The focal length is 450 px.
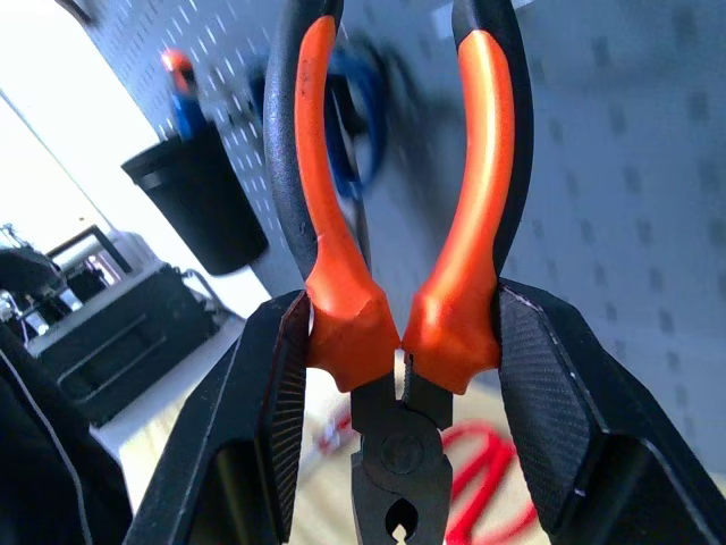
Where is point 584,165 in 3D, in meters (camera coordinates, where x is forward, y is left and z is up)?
(0.177, -0.090, 0.043)

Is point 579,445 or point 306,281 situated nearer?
point 579,445

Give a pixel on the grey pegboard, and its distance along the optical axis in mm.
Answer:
(635, 206), 173 mm

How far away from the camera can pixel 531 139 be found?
0.093 metres

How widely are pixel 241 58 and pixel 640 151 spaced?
0.248 m

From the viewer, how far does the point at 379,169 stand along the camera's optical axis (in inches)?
10.37

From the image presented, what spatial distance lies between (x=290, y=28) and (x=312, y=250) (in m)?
0.047

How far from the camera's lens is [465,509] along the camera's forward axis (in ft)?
0.901

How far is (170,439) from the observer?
6.3cm

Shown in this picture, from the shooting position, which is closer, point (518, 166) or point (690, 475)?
point (690, 475)

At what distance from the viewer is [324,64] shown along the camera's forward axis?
0.095m

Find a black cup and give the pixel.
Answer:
[199,198]

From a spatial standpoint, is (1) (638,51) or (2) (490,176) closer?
(2) (490,176)

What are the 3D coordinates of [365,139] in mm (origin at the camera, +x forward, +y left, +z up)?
(251, -5, 74)

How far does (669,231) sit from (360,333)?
14.7 cm

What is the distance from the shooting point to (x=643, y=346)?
21.4 cm

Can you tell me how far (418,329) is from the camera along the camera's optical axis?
0.294 feet

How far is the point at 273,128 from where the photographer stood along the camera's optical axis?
0.092 m

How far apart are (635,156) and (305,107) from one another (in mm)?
132
